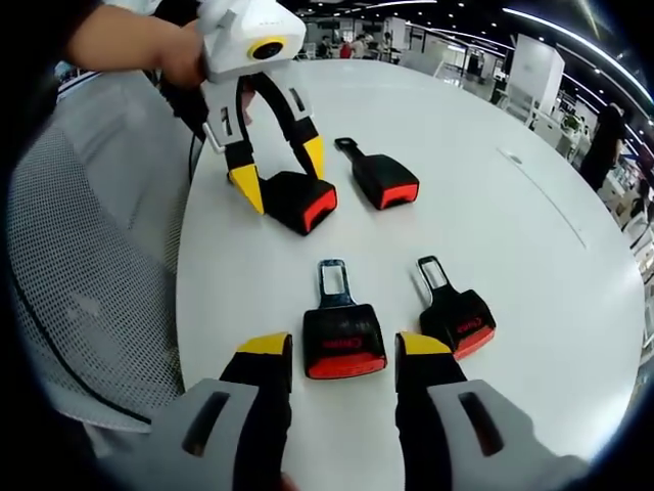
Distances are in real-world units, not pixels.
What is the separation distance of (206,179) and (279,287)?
8.29 inches

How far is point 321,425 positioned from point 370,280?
122mm

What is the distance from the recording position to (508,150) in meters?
0.39

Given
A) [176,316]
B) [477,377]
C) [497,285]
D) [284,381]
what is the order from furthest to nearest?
1. [497,285]
2. [176,316]
3. [477,377]
4. [284,381]

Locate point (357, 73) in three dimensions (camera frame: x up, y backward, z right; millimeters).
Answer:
(743, -718, 103)

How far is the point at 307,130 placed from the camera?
0.19 metres

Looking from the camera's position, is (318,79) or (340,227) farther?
(318,79)

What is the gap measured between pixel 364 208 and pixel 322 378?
0.17 meters

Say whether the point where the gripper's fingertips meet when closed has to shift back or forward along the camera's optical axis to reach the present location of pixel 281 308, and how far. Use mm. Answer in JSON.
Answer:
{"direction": "forward", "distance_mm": 38}

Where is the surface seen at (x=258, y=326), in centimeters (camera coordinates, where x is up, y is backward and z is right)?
(-6.3, -15.2, -5.8)

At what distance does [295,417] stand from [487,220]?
30.2cm

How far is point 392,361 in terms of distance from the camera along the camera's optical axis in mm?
139

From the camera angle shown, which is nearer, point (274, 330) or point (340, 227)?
point (274, 330)

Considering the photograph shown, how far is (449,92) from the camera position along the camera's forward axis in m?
0.65

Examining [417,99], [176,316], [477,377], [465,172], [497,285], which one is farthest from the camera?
[417,99]

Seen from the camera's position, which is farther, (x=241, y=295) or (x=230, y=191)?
(x=230, y=191)

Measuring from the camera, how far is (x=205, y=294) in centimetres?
16.6

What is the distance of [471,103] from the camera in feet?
1.98

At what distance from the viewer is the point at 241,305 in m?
0.16

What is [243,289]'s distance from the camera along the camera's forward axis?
17.1cm

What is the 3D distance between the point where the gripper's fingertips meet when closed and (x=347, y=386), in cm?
3.7

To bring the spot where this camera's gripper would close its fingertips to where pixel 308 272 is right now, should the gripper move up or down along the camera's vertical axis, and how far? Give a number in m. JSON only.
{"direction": "up", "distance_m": 0.038}

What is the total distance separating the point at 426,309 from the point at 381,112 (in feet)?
1.44

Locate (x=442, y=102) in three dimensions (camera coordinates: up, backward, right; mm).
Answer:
(467, -532, 360)

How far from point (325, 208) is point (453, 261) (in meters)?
0.14

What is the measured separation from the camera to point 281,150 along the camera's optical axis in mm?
301

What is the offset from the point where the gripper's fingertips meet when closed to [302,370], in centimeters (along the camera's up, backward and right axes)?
(-2.7, -0.9, -2.5)
